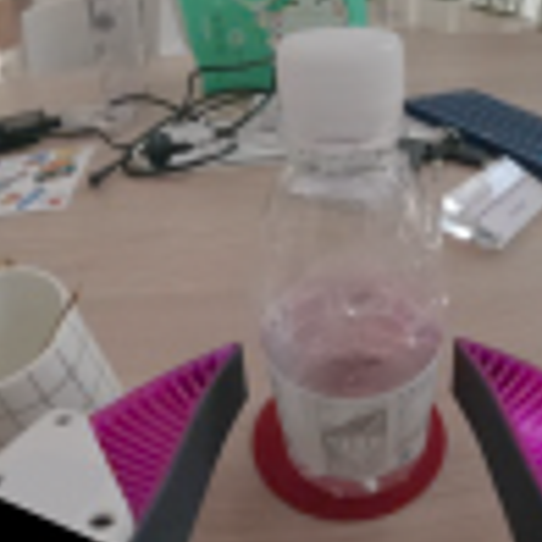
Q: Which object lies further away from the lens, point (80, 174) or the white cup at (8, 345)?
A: point (80, 174)
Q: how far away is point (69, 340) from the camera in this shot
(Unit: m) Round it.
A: 0.18 meters
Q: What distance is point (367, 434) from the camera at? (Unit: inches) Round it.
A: 6 inches
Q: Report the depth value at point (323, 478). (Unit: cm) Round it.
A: 17 centimeters
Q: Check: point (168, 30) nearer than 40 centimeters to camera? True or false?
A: false
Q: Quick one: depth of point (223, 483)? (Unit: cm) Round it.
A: 20 centimeters
